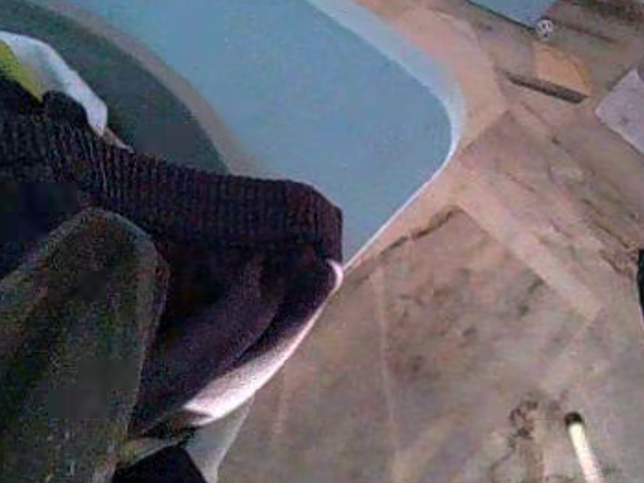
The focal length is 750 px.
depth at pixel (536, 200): 55.4 in.
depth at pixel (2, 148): 8.7 in.
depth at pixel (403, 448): 39.7 in.
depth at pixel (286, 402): 38.8 in.
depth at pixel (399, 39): 15.5 in.
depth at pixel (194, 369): 9.8 in.
